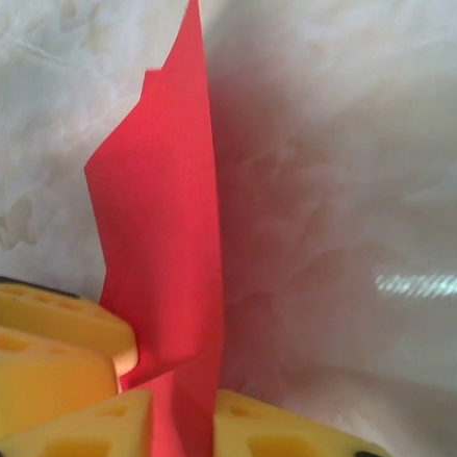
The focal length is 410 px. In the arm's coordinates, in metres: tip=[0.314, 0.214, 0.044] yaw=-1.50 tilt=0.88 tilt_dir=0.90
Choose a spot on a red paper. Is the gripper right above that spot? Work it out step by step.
Red paper: pixel (151, 172)
Going straight down, the gripper lands at: (258, 384)
Offset right in the picture ≈ -0.033 m
Offset up in the picture ≈ 0.067 m
Picture right, in the arm's axes = (cos(yaw), sin(yaw)) = (cos(-1.50), sin(-1.50)) = (0.071, -0.997)
Picture up, in the arm's axes = (-sin(yaw), cos(yaw)) = (0.997, 0.071)
Move = offset right * picture right + offset up * picture up = -0.033 * (0.071, -0.997) + 0.067 * (0.997, 0.071) = (0.064, 0.038) m
Goal = tip + move = (0.314, 0.214) + (0.064, 0.038) = (0.378, 0.252) m
Distance to move = sqrt(0.064^2 + 0.038^2) = 0.074 m
Lined up (within 0.02 m)? 0.074 >= 0.02, so no
